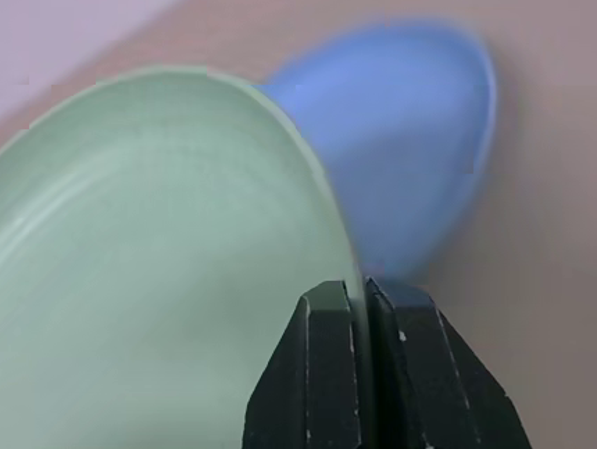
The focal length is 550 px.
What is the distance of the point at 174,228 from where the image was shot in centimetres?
15.6

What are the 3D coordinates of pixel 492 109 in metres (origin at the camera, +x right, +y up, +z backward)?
(0.081, 0.048, -0.233)

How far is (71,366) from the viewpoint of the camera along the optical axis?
0.16 metres

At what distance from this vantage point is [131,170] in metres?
0.17

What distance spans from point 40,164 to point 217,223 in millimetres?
82

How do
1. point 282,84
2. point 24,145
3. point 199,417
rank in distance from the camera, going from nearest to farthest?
point 199,417, point 24,145, point 282,84

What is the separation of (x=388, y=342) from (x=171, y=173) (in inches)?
4.01

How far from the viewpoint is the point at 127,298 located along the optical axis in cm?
15.8

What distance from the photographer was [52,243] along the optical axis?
0.608 ft

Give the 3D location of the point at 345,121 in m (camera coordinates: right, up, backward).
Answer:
(0.025, 0.054, -0.293)

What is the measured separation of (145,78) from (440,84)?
0.509ft

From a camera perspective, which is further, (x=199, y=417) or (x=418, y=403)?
(x=199, y=417)

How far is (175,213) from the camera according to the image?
0.16 m

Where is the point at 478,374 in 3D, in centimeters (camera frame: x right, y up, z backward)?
(2.3, -1.9, -7.1)

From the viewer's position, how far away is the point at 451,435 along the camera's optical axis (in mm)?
63

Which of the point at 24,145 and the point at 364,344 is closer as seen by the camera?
the point at 364,344

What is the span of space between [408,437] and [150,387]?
9.0 centimetres

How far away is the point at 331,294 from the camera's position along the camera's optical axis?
88 millimetres

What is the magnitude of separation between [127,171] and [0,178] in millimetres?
57

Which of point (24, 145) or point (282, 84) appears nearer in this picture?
point (24, 145)

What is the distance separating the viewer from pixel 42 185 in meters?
0.19

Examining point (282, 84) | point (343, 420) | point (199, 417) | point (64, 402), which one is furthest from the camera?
point (282, 84)
